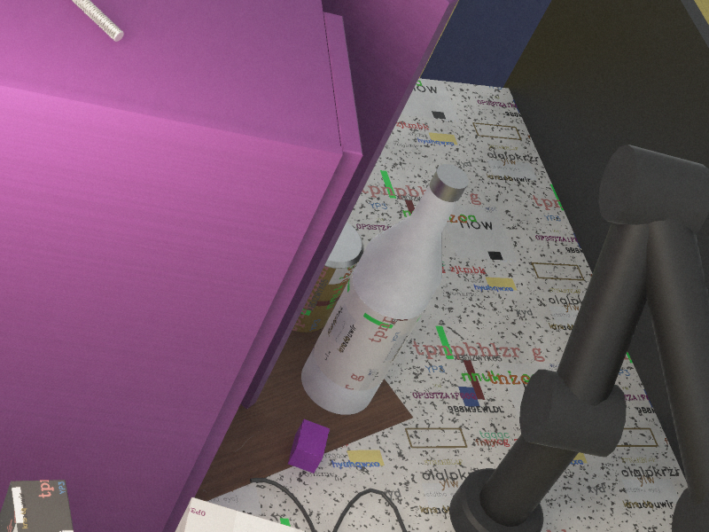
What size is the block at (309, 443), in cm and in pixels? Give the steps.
Real size ≈ 4.5 cm
Opposite edges: (301, 468), (316, 423)
Apparent size = √((316 - 301)² + (468 - 423)²) = 47 px
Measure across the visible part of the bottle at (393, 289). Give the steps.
Real size ≈ 7.5 cm
Opposite edges: (355, 268), (426, 307)
Apparent size = √((426 - 355)² + (307 - 268)²) = 81 px
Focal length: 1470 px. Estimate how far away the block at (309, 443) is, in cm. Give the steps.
Distance = focal length · real size / apparent size = 1470 · 4.5 / 47 = 140.7 cm
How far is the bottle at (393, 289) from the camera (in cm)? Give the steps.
Distance = focal length · real size / apparent size = 1470 · 7.5 / 81 = 136.1 cm
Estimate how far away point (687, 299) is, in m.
1.238
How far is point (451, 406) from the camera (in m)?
1.525
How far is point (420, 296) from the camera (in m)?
1.346
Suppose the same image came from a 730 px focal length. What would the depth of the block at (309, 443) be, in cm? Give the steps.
Distance = focal length · real size / apparent size = 730 · 4.5 / 47 = 69.9 cm
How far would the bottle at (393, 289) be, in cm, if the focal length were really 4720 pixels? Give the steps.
Distance = focal length · real size / apparent size = 4720 · 7.5 / 81 = 437.0 cm
